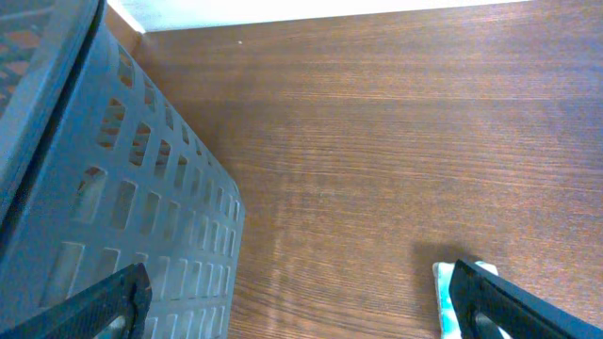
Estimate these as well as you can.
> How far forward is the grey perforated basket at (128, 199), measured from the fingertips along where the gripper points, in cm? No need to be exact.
7 centimeters
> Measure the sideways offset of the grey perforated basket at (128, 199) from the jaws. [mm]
left by 93 millimeters
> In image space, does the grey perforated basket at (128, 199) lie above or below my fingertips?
above
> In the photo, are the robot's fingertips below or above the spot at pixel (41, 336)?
above
